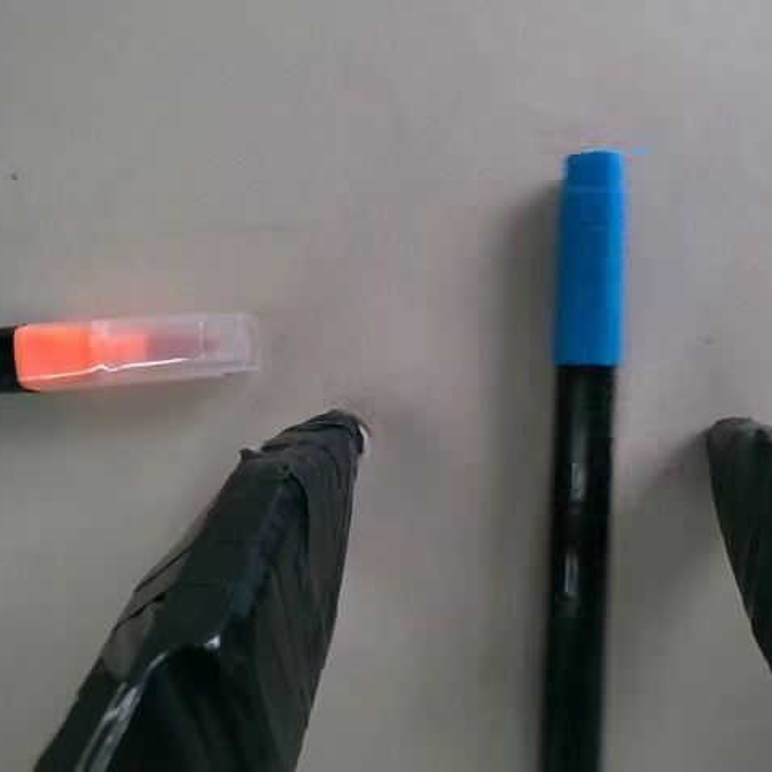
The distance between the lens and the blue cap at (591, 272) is 97 millimetres.
